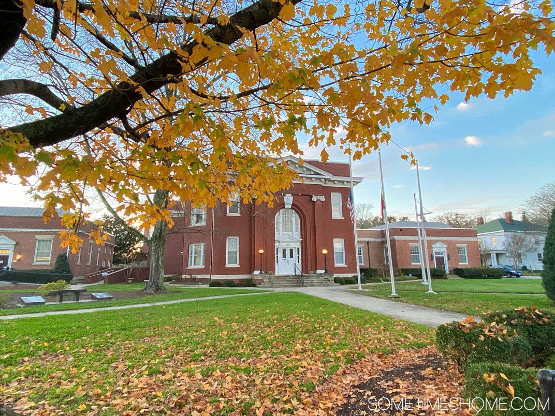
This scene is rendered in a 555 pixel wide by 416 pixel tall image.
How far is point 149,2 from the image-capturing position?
3240mm

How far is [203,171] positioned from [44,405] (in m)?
3.25

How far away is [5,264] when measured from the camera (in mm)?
27336

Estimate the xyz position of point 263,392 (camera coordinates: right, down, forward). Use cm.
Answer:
(-17, 226, 364)

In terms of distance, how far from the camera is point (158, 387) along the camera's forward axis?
3864mm

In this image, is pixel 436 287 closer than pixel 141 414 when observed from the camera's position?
No

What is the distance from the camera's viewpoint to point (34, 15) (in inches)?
93.4

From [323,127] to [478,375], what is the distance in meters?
2.82

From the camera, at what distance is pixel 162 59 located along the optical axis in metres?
3.20

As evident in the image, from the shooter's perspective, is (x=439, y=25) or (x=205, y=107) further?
(x=205, y=107)

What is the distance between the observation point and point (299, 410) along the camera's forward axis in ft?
10.3

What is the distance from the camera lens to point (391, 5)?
359cm

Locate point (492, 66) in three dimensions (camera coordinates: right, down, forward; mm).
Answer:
(1893, -1249, 2627)

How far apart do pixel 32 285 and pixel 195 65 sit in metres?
27.0

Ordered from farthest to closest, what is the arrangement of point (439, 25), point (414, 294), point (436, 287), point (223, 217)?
point (223, 217) > point (436, 287) > point (414, 294) > point (439, 25)

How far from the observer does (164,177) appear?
3479 mm

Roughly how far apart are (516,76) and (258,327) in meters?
6.61

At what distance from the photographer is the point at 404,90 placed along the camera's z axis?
10.6ft

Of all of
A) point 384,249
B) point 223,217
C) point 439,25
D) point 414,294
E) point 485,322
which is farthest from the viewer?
point 384,249

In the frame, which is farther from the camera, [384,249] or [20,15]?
[384,249]

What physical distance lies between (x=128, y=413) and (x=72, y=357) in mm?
2737

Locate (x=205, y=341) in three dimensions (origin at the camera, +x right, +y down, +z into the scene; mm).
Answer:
(-1454, 2702, 6029)

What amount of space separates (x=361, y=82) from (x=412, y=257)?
33953 millimetres
